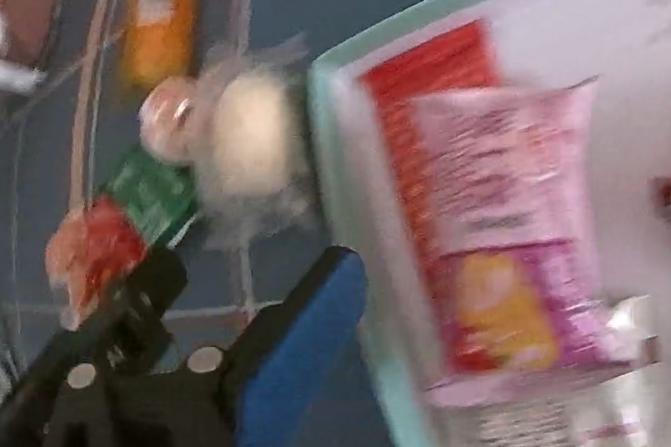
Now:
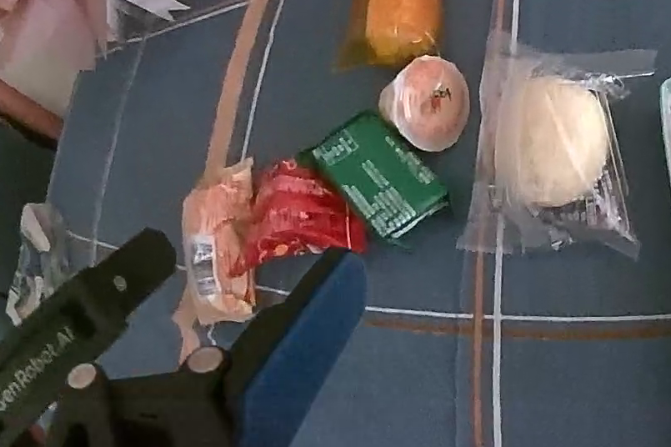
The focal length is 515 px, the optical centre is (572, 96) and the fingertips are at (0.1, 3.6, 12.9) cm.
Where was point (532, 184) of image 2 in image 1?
[225, 179]
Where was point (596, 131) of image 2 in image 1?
[275, 119]
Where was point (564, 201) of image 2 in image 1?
[259, 190]
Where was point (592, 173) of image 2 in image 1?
[275, 160]
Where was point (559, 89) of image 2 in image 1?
[242, 87]
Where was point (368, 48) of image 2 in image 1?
[139, 85]
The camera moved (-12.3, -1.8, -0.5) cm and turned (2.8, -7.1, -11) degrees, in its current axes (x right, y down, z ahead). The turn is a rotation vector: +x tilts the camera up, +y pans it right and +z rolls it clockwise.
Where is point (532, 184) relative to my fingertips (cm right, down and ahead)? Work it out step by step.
In image 1: (225, 179)
Lens distortion: too large to triangulate
Depth by eye ~ 21.4 cm
Right of the camera = (x - centre x) * depth / focal length = (532 - 572) * 21.4 / 515 = -1.7 cm
Down from the camera = (y - centre y) * depth / focal length = (184 - 96) * 21.4 / 515 = 3.7 cm
From the fingertips = (right, down, depth) - fingertips = (-1.7, 3.7, 21.4) - (0.1, 3.6, 12.9) = (-1.8, 0.1, 8.5) cm
Would the fingertips close on that exact spot? no
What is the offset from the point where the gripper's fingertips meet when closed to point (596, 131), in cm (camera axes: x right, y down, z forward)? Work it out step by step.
In image 1: (275, 119)
Lens distortion: too large to triangulate
Depth by eye ~ 21.4 cm
Right of the camera = (x - centre x) * depth / focal length = (596 - 572) * 21.4 / 515 = 1.0 cm
Down from the camera = (y - centre y) * depth / focal length = (131 - 96) * 21.4 / 515 = 1.5 cm
From the fingertips = (right, down, depth) - fingertips = (1.0, 1.5, 21.4) - (0.1, 3.6, 12.9) = (0.9, -2.1, 8.5) cm
Would the fingertips close on that exact spot? no
